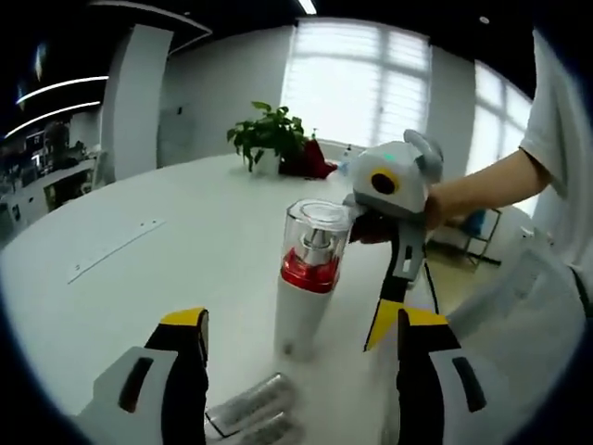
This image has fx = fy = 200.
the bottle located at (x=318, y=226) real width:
3.7cm
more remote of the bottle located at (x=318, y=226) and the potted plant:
the potted plant
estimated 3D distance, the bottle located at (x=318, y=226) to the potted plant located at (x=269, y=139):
76.9cm
